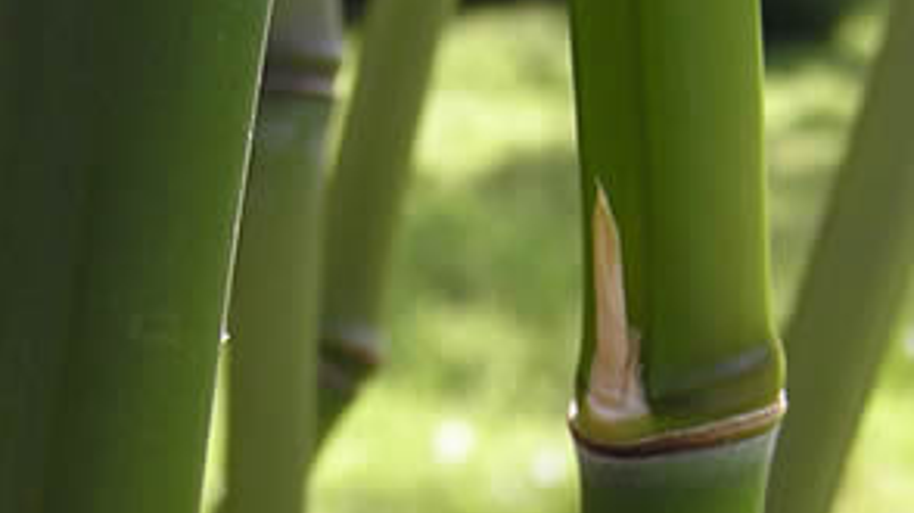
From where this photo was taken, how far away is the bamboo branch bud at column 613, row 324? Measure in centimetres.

39.3cm

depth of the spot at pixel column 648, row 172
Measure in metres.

0.378m

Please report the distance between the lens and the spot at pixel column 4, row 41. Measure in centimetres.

34.8cm

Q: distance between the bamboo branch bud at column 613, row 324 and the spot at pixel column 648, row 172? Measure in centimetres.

2.4cm

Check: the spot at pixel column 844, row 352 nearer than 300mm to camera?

No

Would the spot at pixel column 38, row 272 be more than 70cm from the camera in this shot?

No

